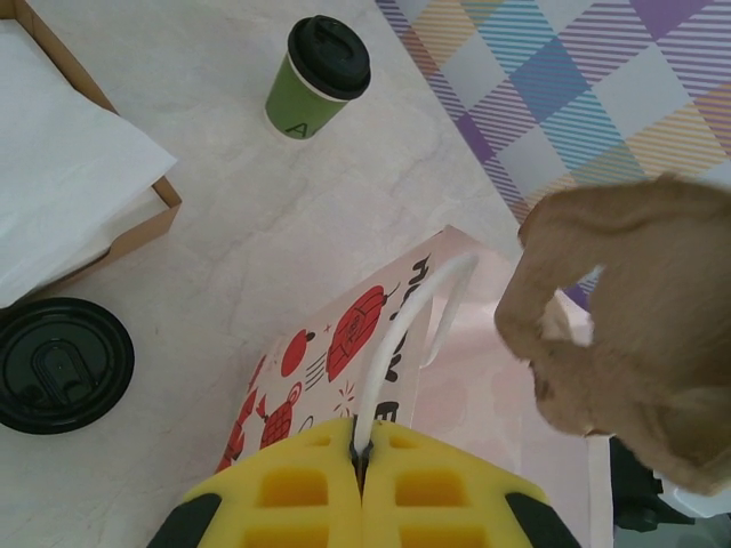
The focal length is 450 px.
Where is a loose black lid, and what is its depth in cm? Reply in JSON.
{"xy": [59, 365], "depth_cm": 31.1}
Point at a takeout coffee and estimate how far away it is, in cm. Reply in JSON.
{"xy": [319, 75], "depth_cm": 41.4}
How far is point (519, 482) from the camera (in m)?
0.066
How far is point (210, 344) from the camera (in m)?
0.392
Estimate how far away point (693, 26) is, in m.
0.531
